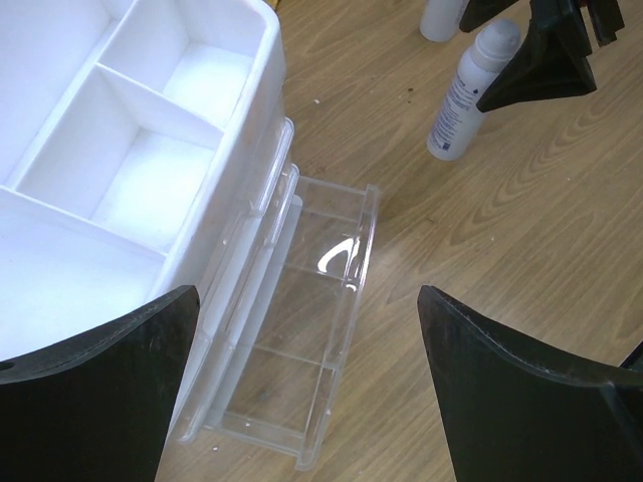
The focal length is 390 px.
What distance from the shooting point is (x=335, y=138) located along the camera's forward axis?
1.430ft

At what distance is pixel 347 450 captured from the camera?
1.114ft

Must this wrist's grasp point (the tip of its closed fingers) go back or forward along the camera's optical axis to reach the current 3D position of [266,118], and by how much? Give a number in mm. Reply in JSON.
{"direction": "forward", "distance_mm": 64}

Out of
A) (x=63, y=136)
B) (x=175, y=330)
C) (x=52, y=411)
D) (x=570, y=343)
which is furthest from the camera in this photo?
(x=570, y=343)

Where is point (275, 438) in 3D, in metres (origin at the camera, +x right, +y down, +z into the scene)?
(-0.042, 0.168, 0.342)

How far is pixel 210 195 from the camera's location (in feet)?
0.54

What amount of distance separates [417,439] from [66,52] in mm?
380

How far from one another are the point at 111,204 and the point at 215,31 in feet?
0.37

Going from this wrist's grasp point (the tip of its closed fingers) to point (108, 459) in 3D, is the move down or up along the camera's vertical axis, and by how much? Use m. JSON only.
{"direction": "down", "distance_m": 0.030}

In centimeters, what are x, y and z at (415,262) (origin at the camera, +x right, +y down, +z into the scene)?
(9.1, 1.7, 39.2)

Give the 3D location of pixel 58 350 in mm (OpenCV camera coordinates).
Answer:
(-59, 23, 86)

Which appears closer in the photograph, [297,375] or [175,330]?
[175,330]

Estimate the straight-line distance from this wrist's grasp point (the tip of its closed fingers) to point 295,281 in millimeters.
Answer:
238

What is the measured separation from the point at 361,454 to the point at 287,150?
26.2 cm

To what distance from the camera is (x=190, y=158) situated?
225mm

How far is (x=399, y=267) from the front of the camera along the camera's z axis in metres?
0.39

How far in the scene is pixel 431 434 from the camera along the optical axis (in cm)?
34.4

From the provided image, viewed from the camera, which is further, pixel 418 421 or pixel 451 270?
pixel 451 270

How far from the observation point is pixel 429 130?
0.44 meters

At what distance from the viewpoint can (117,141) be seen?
0.22 meters

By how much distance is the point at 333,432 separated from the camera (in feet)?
1.13

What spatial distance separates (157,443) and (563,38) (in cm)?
27.6

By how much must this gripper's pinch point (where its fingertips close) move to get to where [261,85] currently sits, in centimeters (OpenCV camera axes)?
(-2.4, -9.6, 4.0)

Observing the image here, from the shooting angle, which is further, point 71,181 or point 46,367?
point 71,181

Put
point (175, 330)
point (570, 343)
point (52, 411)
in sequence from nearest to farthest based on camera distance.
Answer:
point (52, 411) < point (175, 330) < point (570, 343)

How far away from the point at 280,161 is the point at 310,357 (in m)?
0.19
